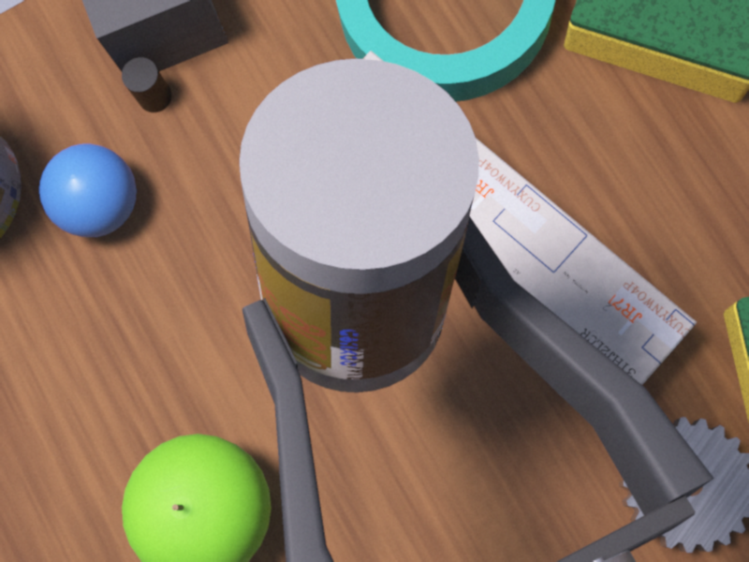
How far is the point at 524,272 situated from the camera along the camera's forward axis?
470 millimetres

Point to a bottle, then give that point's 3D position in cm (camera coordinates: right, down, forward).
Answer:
[359, 216], at (-0.4, -1.6, 26.6)

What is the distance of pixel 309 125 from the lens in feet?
0.91

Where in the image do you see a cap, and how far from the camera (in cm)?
(146,84), 50.7 cm

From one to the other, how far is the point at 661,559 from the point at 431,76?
0.778 ft

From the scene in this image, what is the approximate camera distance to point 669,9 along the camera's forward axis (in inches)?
19.37

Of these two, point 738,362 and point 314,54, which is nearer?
point 738,362

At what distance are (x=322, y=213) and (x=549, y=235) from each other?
0.737ft

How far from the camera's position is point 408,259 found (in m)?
0.26

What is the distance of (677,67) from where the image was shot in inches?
19.72

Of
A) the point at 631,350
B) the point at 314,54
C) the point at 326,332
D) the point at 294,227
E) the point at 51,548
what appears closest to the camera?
the point at 294,227

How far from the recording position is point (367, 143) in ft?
0.90

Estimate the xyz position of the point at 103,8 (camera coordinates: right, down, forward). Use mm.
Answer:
(-121, -121, 489)

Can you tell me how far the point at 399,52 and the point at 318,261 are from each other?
0.27 metres

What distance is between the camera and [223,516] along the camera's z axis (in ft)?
1.44

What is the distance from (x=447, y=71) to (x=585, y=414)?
0.22 m

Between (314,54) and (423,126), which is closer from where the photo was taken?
(423,126)

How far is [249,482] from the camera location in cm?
45.0

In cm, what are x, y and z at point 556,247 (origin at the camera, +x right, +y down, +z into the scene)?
(7.8, -1.4, 47.2)
